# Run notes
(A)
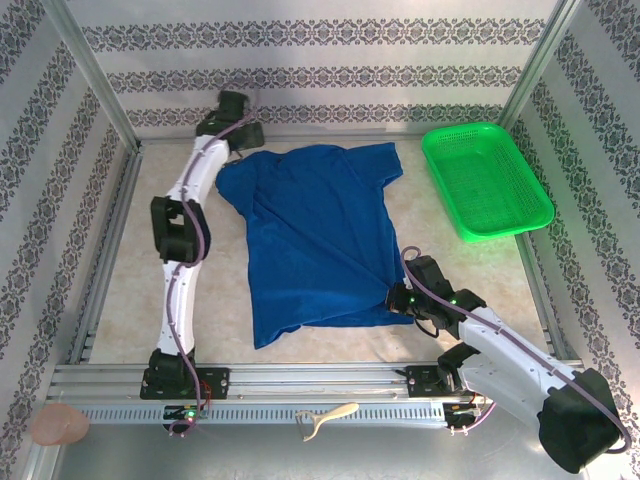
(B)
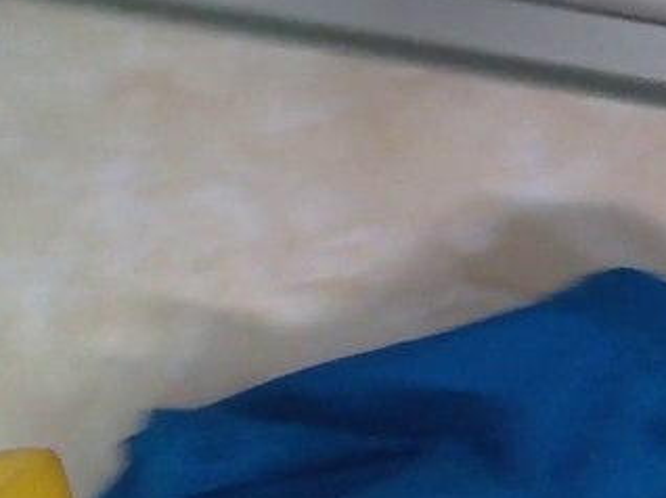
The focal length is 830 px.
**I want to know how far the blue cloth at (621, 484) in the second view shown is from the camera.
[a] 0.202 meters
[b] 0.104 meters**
a

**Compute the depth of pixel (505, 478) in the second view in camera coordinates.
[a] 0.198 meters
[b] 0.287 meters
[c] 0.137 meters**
a

